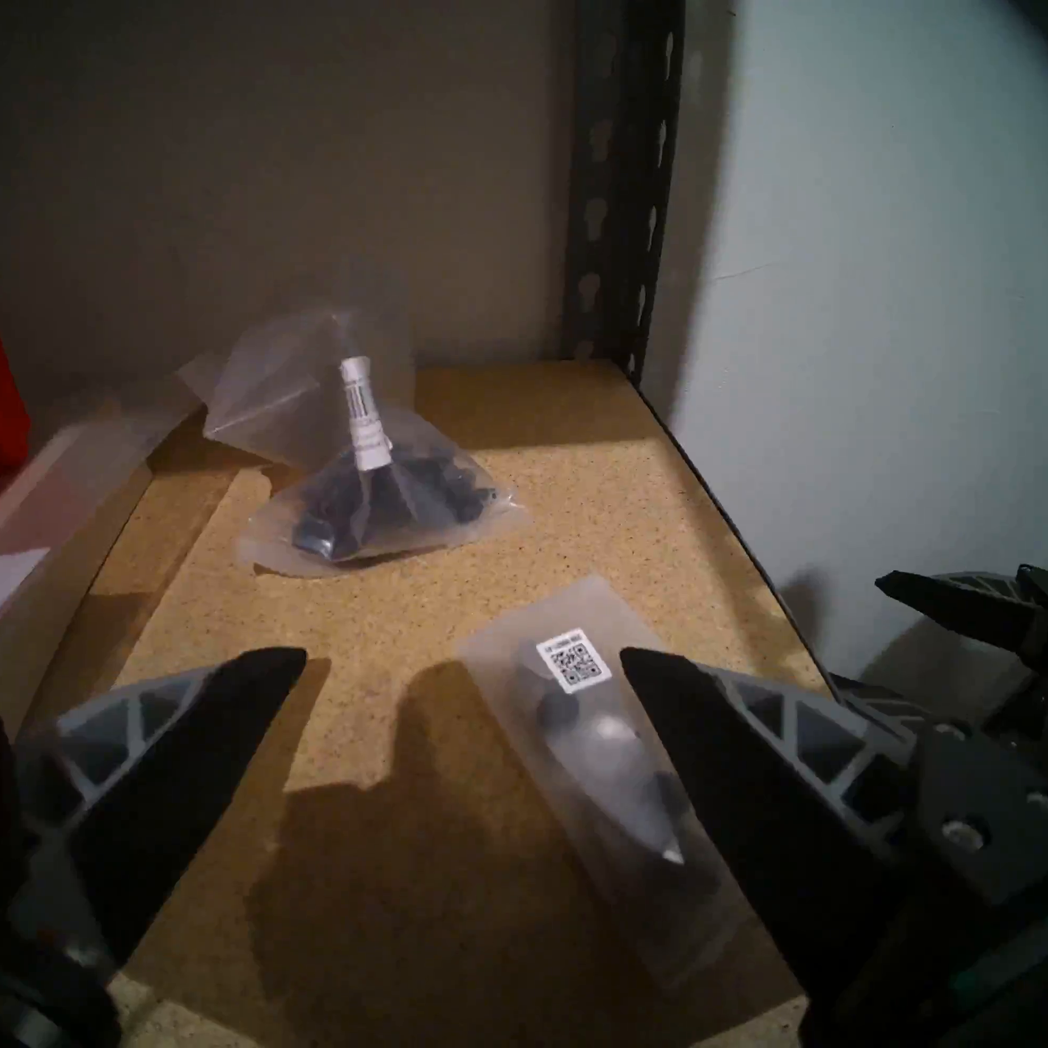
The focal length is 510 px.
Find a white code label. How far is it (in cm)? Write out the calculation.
Position in the image: (573, 660)
Opposite edges: (557, 636), (590, 685)
Span in pixels = sqrt((590 - 557)^2 + (685 - 636)^2) = 59 px
Physical span ≈ 1.5 cm
Distance = focal length * physical span / span in pixels = 510 * 1.5 / 59 = 13.0 cm
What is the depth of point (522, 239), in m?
0.27
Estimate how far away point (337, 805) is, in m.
0.12
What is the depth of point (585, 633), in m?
0.14
